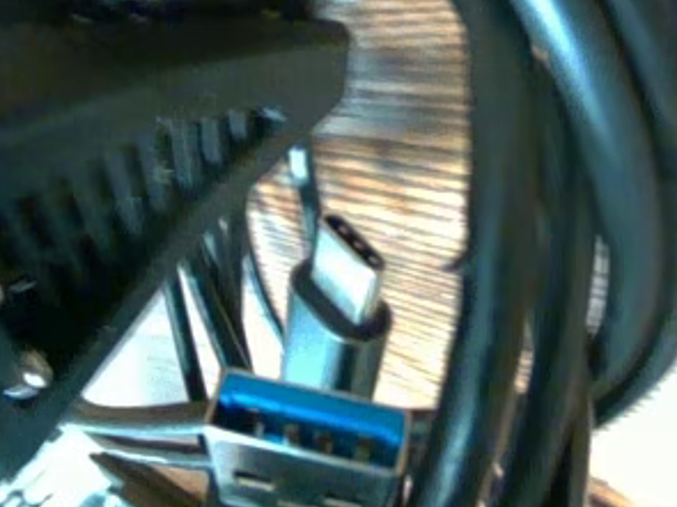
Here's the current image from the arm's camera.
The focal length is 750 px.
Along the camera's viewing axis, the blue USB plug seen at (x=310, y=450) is 79 millimetres out.
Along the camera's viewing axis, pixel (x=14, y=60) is 73 millimetres out.
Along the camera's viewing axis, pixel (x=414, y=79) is 127 millimetres out.
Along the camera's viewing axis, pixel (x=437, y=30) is 119 millimetres out.
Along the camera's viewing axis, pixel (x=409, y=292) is 166 millimetres out.
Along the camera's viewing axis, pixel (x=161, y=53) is 84 millimetres out.
